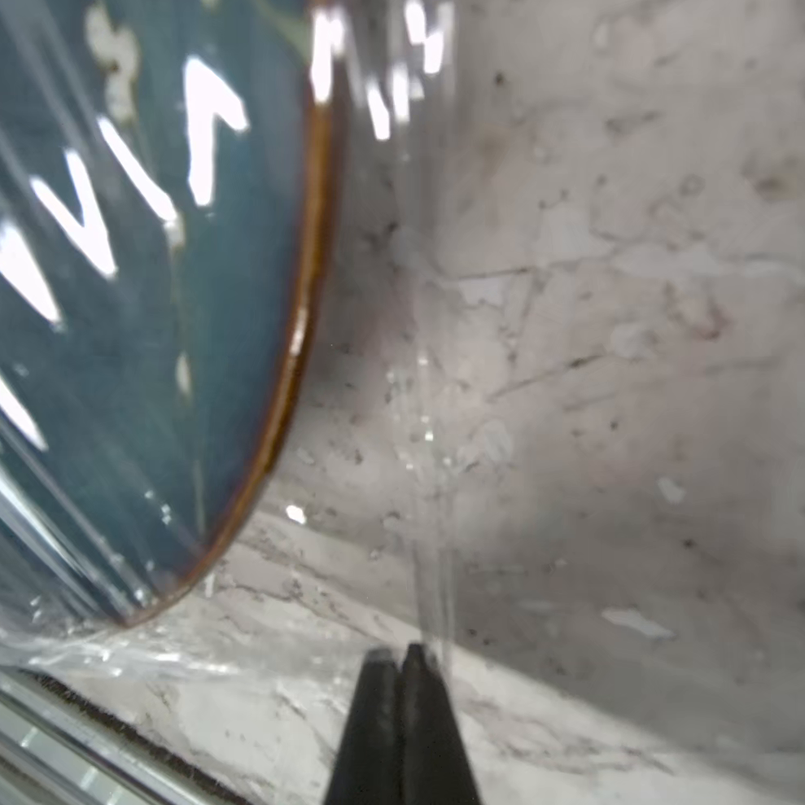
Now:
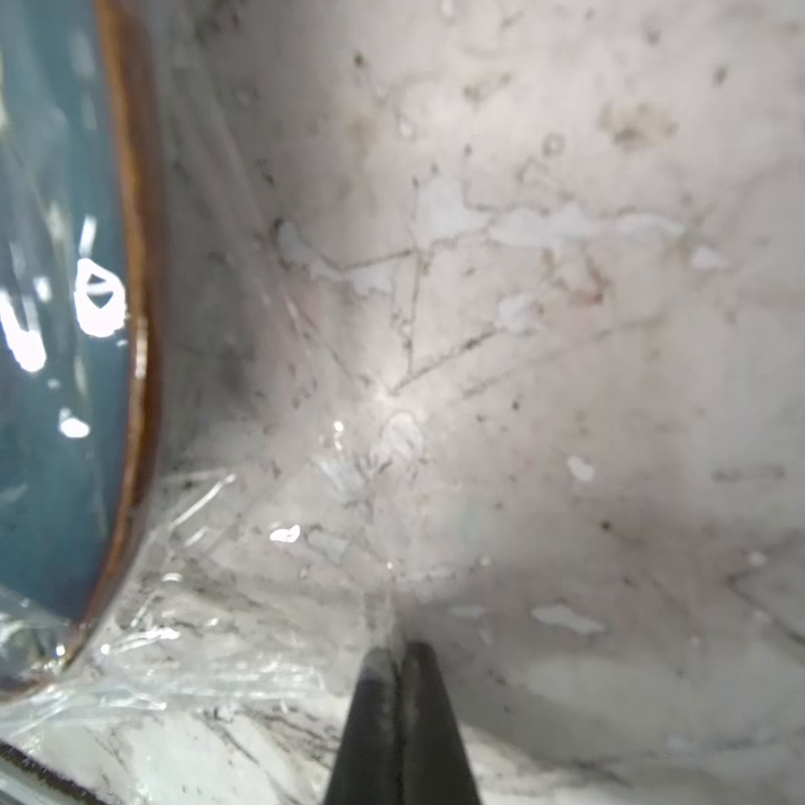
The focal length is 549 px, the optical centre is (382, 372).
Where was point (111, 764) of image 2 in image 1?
[155, 704]
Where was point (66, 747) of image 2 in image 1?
[110, 685]
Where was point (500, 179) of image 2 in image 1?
[631, 211]
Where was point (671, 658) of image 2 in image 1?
[733, 668]
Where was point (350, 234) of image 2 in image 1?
[466, 245]
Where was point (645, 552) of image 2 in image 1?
[723, 571]
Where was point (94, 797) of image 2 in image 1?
[135, 731]
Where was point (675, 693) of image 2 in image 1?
[732, 698]
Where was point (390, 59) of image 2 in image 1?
[533, 83]
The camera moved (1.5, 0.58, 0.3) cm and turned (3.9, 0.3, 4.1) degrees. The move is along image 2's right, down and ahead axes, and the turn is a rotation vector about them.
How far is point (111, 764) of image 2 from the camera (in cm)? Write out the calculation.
Same point in image 1: (155, 704)
Lens distortion: small, but non-square pixels can throw off triangulation
Estimated depth: about 15.6 cm
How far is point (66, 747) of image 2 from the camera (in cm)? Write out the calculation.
Same point in image 1: (110, 685)
Lens distortion: small, but non-square pixels can throw off triangulation
Estimated depth: about 16.4 cm
